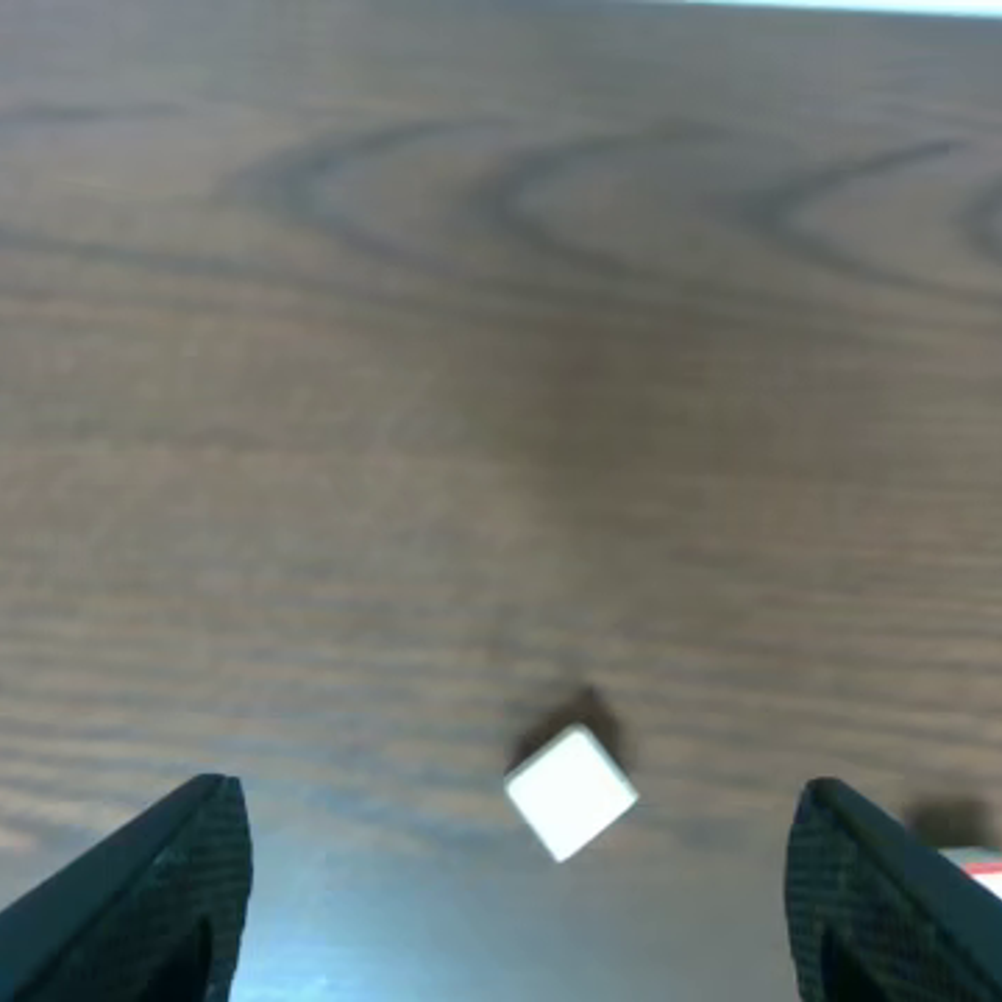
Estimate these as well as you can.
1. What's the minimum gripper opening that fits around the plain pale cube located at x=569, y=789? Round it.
3 cm or so.
